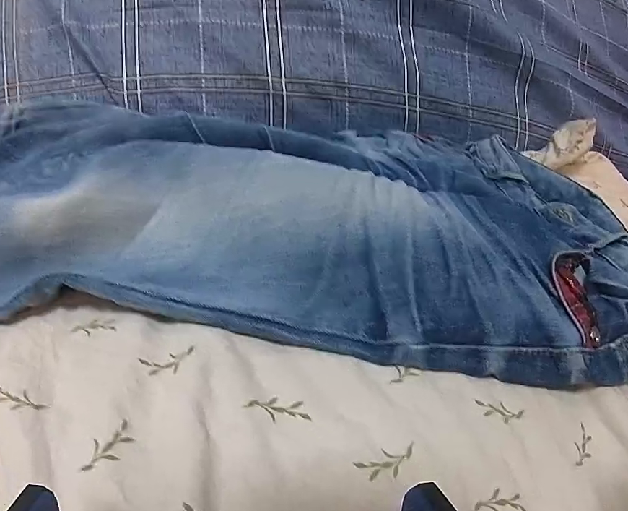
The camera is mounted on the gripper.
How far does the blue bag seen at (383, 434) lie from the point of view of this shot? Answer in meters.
This image doesn't seem to have a blue bag in it.

Tell me the distance from the viewpoint to the surface at (392, 223). Answer in meters.
Approximately 0.242 m.

Is a blue plaid pillow visible? (Y/N)
Y.

